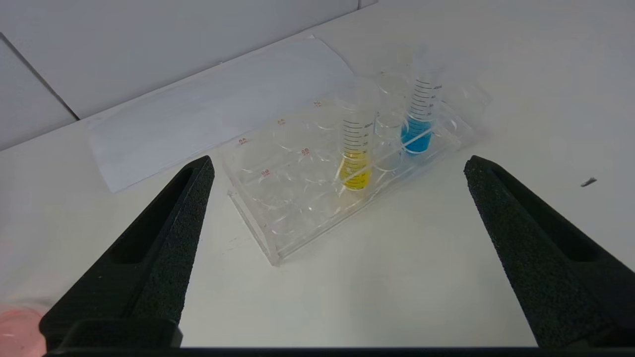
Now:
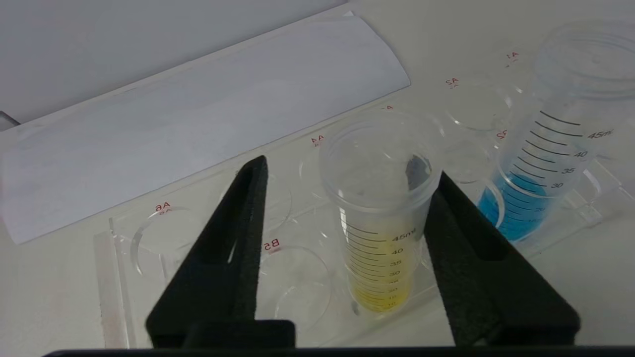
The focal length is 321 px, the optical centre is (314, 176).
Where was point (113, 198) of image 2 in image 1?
[176, 158]
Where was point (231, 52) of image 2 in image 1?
[235, 63]
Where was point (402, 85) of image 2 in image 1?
[351, 81]
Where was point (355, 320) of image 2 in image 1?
[343, 206]
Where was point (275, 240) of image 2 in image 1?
[289, 171]
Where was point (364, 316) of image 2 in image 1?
[347, 203]
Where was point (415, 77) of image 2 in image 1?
[359, 75]
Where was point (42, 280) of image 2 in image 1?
[140, 210]
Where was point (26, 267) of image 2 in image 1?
[125, 204]
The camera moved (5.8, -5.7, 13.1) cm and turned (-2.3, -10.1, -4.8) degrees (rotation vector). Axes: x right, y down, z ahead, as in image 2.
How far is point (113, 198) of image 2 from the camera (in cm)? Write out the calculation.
Match in image 1: (176, 158)
Lens distortion: small
Corrected for the turn = (176, 158) rotated by (2.3, 10.1, 4.8) degrees = (241, 138)
Shift in x = 241 - 113 = 128 px
Pixels from centre = 241 - 314 = -73 px
Depth = (focal length × move right - pixels from centre × move ahead) / shift = (321 × 5.8 - (-73) × 13.1) / 128 = (1861.8 - (-956.3)) / 128 = 2818.1 / 128 = 22.0 cm
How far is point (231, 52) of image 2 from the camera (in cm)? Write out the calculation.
Match in image 1: (235, 63)
Lens distortion: small
Corrected for the turn = (235, 63) rotated by (2.3, 10.1, 4.8) degrees = (302, 47)
Shift in x = 302 - 231 = 71 px
Pixels from centre = 302 - 314 = -12 px
Depth = (focal length × move right - pixels from centre × move ahead) / shift = (321 × 5.8 - (-12) × 13.1) / 71 = (1861.8 - (-157.2)) / 71 = 2019 / 71 = 28.4 cm
